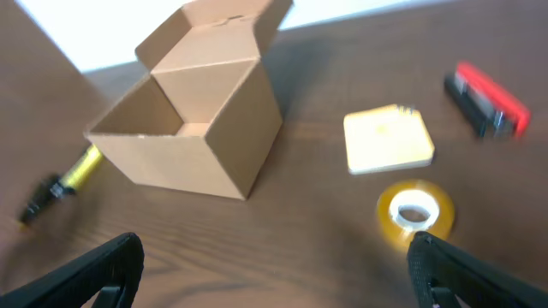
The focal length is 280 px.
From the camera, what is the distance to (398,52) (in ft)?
1.348

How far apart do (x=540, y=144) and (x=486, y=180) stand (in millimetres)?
62

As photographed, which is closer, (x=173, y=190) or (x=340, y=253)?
(x=340, y=253)

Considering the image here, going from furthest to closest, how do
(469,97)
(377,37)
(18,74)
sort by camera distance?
(18,74) → (377,37) → (469,97)

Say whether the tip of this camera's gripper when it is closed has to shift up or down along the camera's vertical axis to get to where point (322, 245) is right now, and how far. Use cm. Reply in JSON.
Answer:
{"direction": "down", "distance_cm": 4.8}

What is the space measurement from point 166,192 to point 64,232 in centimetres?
15.6

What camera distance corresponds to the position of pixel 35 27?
2.759ft

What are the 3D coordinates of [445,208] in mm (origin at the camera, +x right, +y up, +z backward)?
(137, -44, -217)

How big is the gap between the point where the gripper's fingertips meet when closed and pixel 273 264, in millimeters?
167

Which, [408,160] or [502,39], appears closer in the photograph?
[408,160]

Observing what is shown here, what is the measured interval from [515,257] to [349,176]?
0.455ft

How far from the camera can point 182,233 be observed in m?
0.305

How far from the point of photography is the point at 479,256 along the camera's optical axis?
7.92 inches

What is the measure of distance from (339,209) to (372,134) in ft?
0.304

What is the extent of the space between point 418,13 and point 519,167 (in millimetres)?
344

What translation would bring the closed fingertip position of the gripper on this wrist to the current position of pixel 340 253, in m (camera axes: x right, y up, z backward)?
(0.059, -0.051, -0.141)

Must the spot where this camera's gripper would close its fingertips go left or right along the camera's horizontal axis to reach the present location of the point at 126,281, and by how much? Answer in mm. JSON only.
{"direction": "left", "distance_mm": 45}

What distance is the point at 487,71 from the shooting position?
1.068 feet

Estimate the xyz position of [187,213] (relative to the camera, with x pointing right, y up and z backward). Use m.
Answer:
(-0.099, -0.071, -0.324)

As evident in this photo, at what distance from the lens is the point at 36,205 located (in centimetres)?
42.3

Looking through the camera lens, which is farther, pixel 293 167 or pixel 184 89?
pixel 184 89

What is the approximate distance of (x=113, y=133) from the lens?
14.05 inches

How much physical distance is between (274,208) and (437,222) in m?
0.148

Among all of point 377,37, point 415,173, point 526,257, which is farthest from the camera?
point 377,37

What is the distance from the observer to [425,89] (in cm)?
33.9

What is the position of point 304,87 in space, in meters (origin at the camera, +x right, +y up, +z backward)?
(0.050, 0.100, -0.426)

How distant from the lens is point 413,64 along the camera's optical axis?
1.246ft
